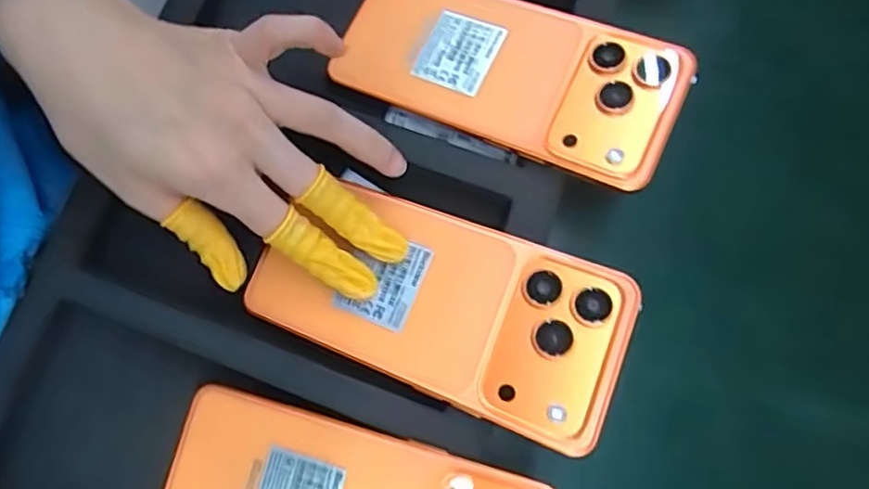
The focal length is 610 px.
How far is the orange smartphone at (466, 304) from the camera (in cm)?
26.5
